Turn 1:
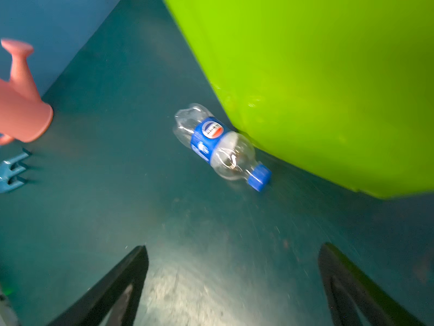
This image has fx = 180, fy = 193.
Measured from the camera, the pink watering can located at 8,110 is 37.4 centimeters away.
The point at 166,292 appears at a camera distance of 25.3 centimeters.
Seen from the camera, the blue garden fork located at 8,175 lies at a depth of 40.6 centimeters.
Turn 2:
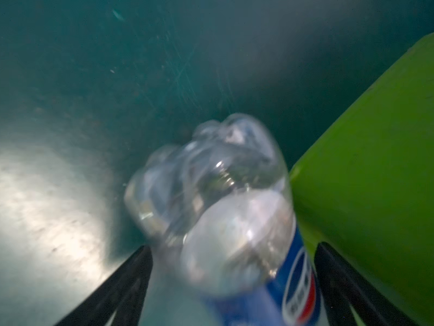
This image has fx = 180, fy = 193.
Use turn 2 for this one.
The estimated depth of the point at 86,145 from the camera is 9.0 centimeters.
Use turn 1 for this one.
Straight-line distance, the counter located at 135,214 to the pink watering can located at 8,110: 33.8 centimeters.
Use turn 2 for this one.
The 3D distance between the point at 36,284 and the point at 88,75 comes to 9.4 centimeters.
